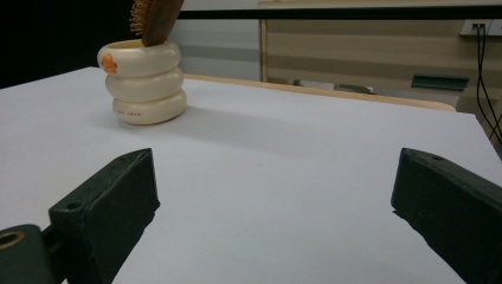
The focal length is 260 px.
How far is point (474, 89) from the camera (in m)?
1.159
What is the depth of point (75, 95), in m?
0.475
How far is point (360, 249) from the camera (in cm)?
16.8
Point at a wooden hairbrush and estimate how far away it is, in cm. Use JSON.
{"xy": [154, 13], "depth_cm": 28.3}
